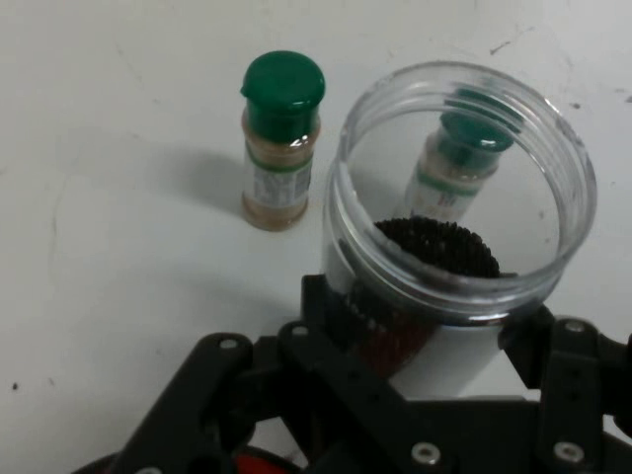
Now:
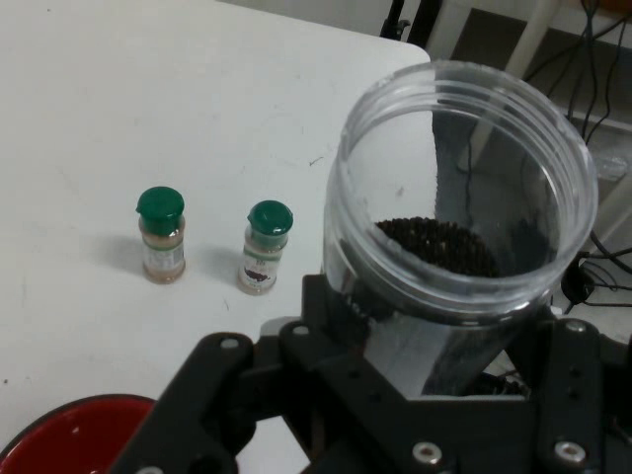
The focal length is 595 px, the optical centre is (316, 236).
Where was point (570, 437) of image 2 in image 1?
on the gripper
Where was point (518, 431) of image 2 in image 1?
on the gripper
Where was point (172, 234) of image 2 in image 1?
[296, 143]
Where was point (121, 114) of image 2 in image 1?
out of view
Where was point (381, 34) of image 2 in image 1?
out of view
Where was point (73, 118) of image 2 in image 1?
out of view
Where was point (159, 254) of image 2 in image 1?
[273, 178]
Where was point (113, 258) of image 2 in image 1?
[194, 187]
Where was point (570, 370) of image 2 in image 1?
on the gripper
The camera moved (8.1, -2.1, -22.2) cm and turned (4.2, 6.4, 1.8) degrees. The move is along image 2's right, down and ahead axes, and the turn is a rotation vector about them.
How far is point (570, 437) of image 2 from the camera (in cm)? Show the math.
In image 1: it moves with the camera, so can't triangulate
Depth ≈ 10.0 cm
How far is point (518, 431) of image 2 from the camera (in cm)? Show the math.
In image 1: it moves with the camera, so can't triangulate
Depth ≈ 10.9 cm
